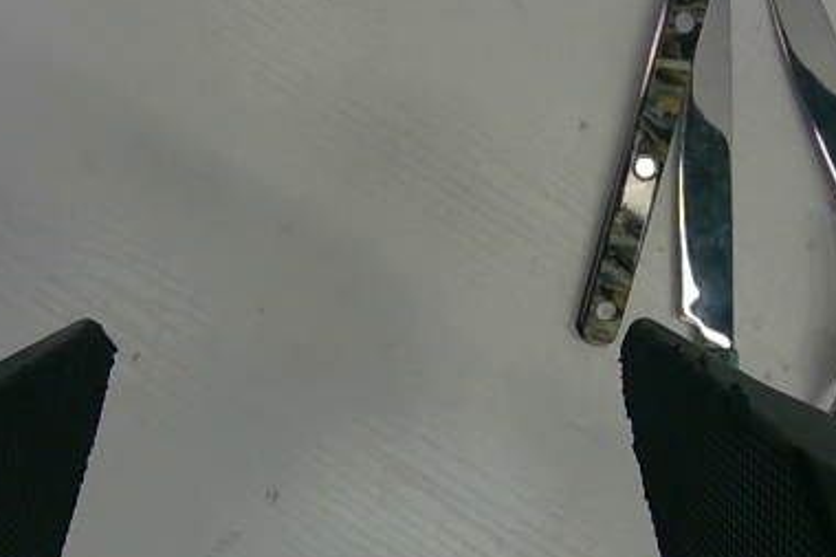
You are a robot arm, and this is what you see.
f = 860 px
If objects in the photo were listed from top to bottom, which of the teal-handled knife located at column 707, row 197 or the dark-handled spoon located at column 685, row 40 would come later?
the teal-handled knife
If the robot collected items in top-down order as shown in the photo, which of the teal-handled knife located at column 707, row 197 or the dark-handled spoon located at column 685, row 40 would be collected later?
the teal-handled knife
